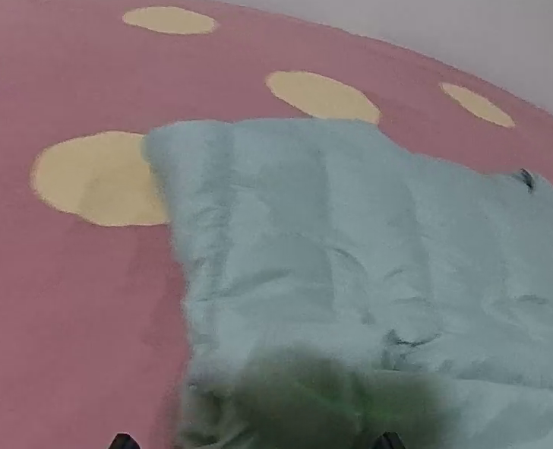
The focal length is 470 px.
Operator: camera-to-point at 178,119 minus camera-to-point at 247,190 (mm)?
Robot: 86 millimetres
Operator: Give me the depth of the point at 111,321. Report lengths in mm.
Robot: 186 millimetres
Operator: how far away is the point at 504,311 from the camera in this shot
Report lengths in mm.
Robot: 227 millimetres
Operator: Please tell me the depth of the point at 418,79 as seen from the camera. Report lengths in mm.
Robot: 552 millimetres
